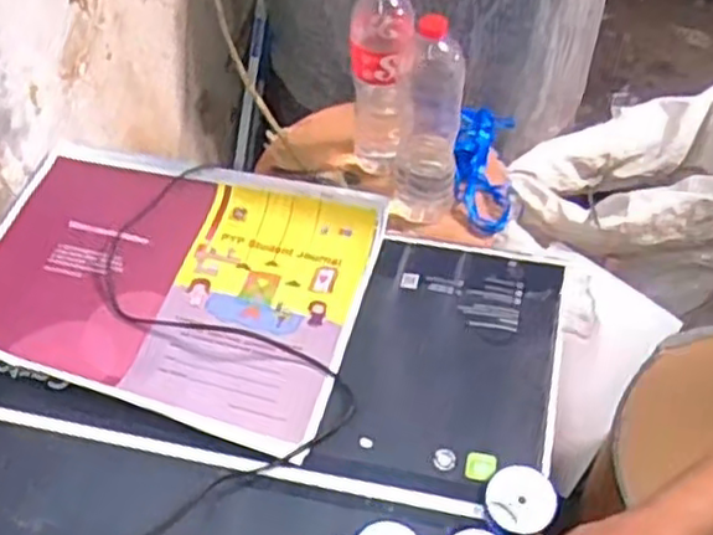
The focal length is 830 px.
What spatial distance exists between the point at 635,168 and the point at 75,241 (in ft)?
3.441

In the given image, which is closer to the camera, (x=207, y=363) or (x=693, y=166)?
(x=207, y=363)

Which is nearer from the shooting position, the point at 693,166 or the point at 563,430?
the point at 563,430

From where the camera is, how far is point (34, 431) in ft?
2.599

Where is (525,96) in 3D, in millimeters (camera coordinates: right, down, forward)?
(287, -291, 1417)

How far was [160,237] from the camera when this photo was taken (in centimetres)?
91.8

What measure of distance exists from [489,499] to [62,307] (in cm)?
46.5

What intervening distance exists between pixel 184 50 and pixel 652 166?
0.870 m

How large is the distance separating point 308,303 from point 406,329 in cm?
10.4

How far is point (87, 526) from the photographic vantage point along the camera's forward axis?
28.80 inches

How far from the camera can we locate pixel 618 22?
245.3 centimetres

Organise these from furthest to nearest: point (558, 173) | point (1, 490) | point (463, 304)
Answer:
point (558, 173) > point (463, 304) > point (1, 490)

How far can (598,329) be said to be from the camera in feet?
3.870

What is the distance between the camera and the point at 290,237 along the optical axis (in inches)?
35.29

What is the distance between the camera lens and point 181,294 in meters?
0.865

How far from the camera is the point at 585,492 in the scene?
1.260 metres

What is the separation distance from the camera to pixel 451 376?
795 mm

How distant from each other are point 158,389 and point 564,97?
38.73 inches

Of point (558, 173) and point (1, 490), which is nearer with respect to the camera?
point (1, 490)

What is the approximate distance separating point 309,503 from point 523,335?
0.265 metres

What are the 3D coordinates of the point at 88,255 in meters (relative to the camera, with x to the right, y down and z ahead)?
(-0.287, -0.013, 0.903)

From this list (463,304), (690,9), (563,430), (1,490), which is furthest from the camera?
(690,9)

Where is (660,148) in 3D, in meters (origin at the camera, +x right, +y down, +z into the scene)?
(0.569, -0.223, 1.550)
